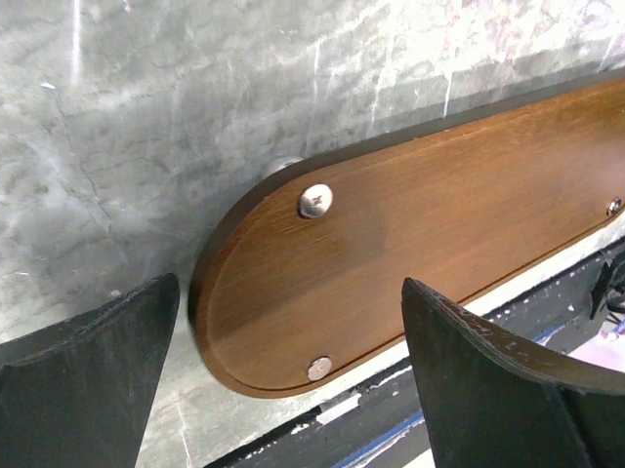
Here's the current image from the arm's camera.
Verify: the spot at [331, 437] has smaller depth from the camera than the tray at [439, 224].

no

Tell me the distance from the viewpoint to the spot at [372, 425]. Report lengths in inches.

11.0 in

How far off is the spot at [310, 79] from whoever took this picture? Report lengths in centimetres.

14.6 cm

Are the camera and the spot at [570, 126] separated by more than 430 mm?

no

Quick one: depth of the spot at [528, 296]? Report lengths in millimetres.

330 mm

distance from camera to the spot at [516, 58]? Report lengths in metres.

0.198 m

